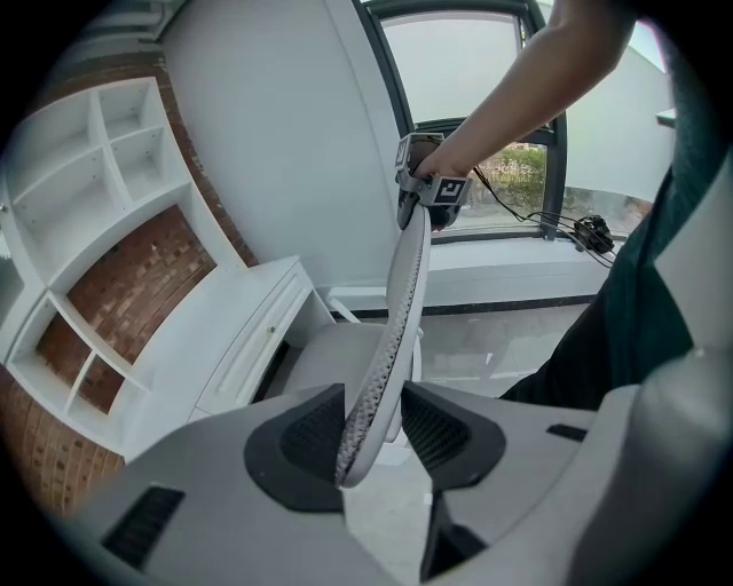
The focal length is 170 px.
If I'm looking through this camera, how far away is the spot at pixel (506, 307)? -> 100.9 cm
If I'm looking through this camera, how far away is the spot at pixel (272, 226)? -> 93.4 cm
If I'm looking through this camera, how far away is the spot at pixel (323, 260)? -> 104.9 cm
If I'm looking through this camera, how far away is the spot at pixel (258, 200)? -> 82.3 cm
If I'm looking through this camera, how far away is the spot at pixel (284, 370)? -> 116.0 cm
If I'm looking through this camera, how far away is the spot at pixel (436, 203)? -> 24.8 cm
